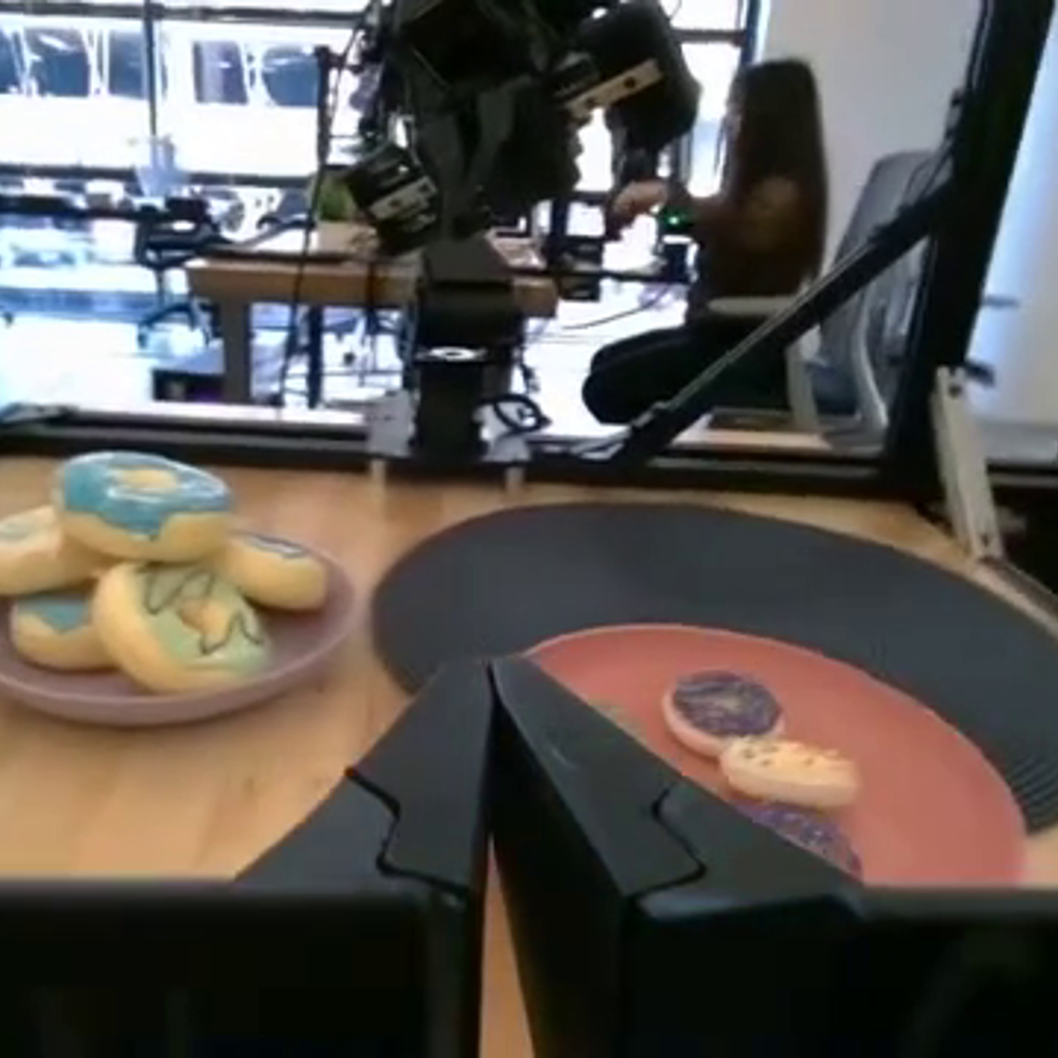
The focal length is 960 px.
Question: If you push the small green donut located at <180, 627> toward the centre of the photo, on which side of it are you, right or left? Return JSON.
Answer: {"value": "left"}

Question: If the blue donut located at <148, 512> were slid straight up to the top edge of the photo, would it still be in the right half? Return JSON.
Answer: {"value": "no"}

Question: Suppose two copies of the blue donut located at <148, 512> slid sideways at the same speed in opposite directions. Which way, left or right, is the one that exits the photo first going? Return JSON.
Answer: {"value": "left"}

